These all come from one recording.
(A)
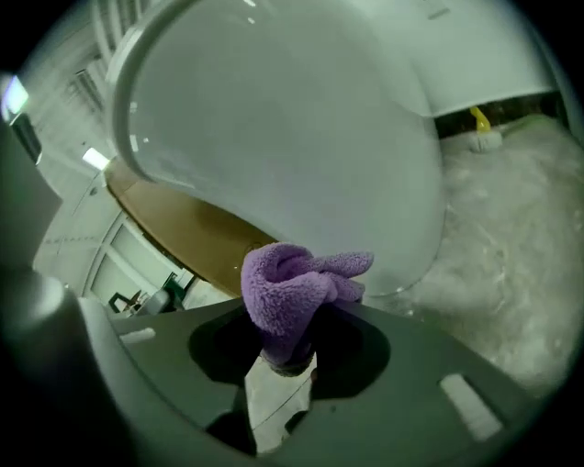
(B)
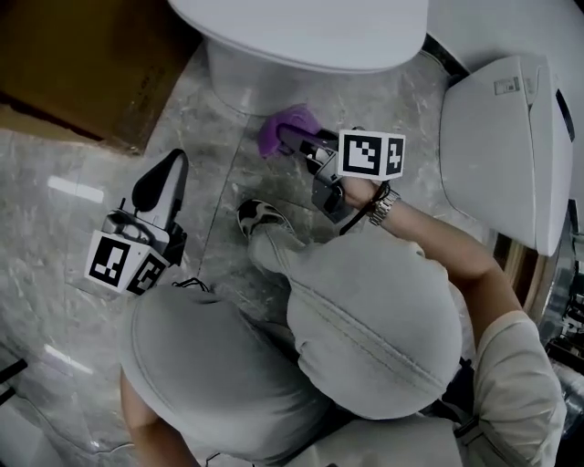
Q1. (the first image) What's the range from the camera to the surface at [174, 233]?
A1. 283 mm

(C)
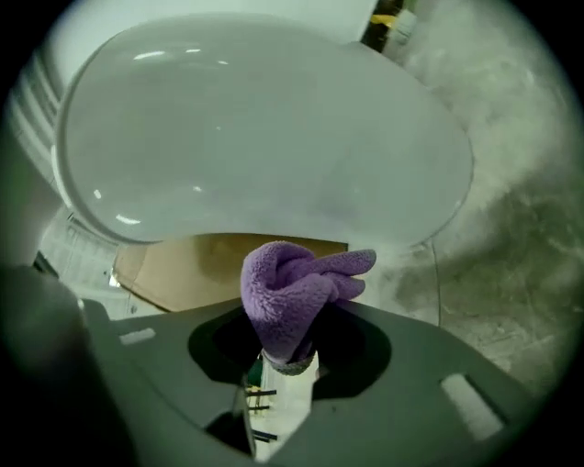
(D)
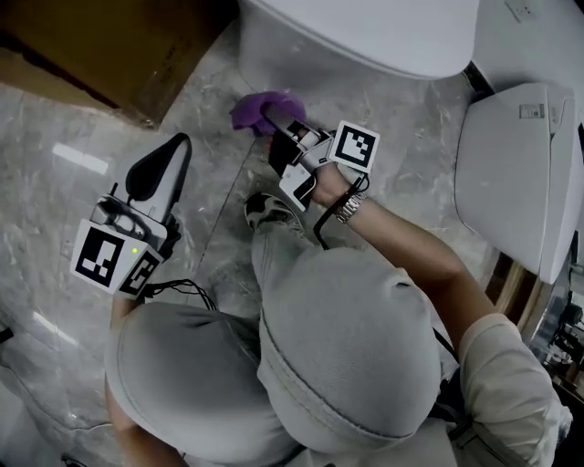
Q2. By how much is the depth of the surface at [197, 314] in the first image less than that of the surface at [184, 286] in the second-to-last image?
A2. 207 mm

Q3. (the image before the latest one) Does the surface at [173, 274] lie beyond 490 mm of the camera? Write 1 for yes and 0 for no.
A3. 0

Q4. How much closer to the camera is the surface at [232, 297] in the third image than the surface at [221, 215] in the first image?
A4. 60 mm

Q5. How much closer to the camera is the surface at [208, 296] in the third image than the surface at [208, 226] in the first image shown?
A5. 56 mm

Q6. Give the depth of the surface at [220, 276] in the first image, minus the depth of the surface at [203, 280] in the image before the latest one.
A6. 61 mm

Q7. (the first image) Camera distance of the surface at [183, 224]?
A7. 291 mm

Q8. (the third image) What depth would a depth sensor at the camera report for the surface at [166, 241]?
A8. 285 mm

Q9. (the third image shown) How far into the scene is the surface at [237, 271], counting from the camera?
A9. 293 mm

